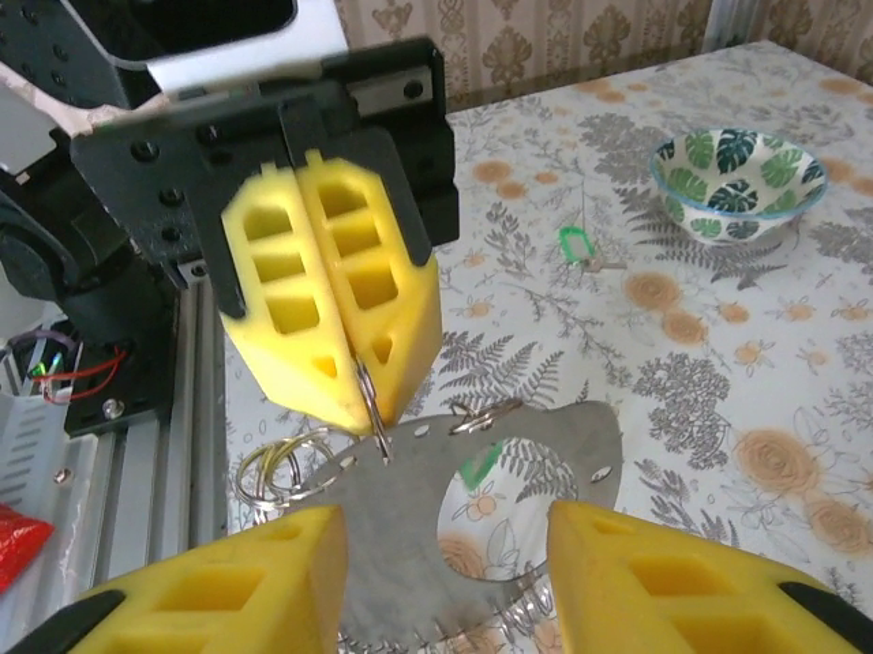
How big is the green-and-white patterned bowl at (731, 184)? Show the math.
Real span ≈ 11.9 cm
Edges: (666, 206), (806, 153)
Span in the image = √((806 − 666)² + (206 − 153)²) = 150 px
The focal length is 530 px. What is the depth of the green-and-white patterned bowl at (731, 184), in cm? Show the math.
Depth = focal length × real span ÷ span in the image = 530 × 11.9 ÷ 150 = 42.0 cm
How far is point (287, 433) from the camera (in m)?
0.347
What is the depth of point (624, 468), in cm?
30.6
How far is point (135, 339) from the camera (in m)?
0.399
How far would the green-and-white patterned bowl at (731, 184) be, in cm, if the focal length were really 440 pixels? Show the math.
Depth = focal length × real span ÷ span in the image = 440 × 11.9 ÷ 150 = 34.9 cm
